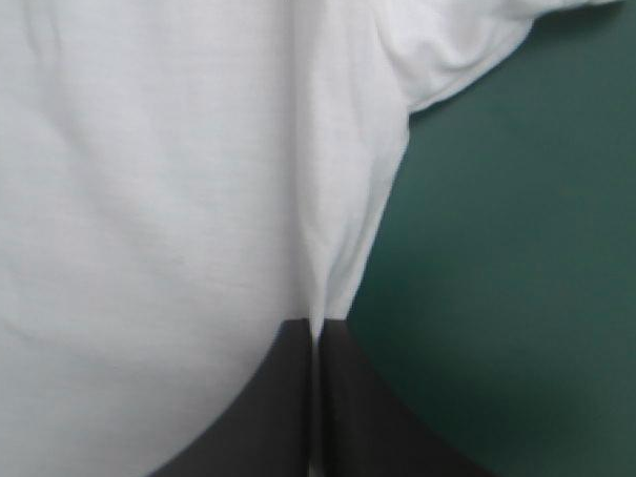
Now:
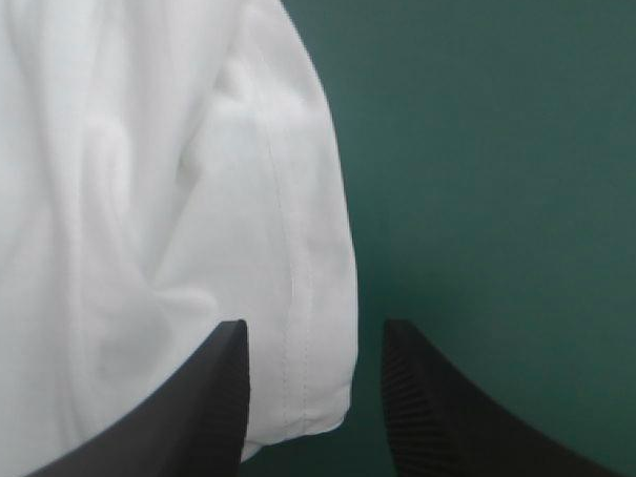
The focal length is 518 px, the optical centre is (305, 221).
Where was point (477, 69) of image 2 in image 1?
out of view
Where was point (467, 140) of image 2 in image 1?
out of view
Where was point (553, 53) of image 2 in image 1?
out of view
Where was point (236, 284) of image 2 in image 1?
out of view
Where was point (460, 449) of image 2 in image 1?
on the gripper
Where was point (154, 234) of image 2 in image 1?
out of view
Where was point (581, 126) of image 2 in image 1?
out of view
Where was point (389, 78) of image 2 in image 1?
out of view
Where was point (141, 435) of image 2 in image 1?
on the gripper
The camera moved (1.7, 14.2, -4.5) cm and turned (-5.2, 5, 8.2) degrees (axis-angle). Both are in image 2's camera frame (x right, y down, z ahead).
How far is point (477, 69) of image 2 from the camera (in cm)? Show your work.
In image 1: out of view, so can't triangulate
Depth by eye ≈ 18.6 cm
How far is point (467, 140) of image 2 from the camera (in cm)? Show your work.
In image 1: out of view, so can't triangulate
Depth by eye ≈ 18.5 cm
